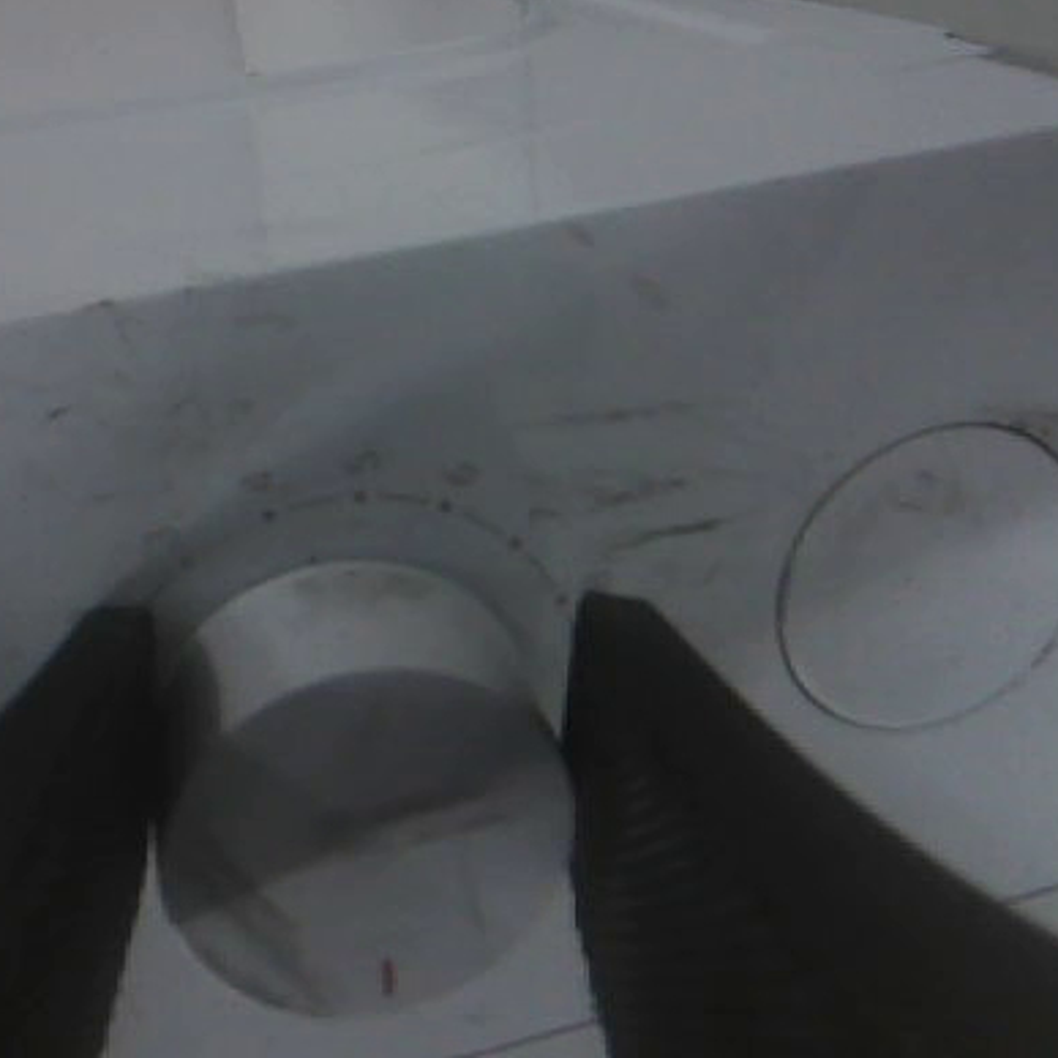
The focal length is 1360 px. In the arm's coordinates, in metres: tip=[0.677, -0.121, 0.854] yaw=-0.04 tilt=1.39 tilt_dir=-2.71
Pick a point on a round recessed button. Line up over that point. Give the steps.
Round recessed button: pixel (939, 565)
Spot straight below the gripper: (355, 705)
Gap right in the picture ≈ -0.008 m (as if seen from straight overhead; perspective puts the point's pixel right of the landing spot)
Gap up in the picture ≈ -0.007 m (as if seen from straight overhead; perspective puts the point's pixel above the landing spot)
Picture right, in the arm's axes = (cos(yaw), sin(yaw)) = (cos(-0.04), sin(-0.04)) = (0.999, -0.040)
Picture up, in the arm's axes = (-sin(yaw), cos(yaw)) = (0.040, 0.999)
Move = gap right × picture right + gap up × picture up = -0.008 × (0.999, -0.040) + (-0.007) × (0.040, 0.999) = (-0.008, -0.007) m
New position = tip + move = (0.677, -0.121) + (-0.008, -0.007) = (0.669, -0.128) m
Length of the move = √((-0.008)² + (-0.007)²) = 0.011 m
Lined up before the move (within 0.02 m)? 0.011 < 0.02, so yes
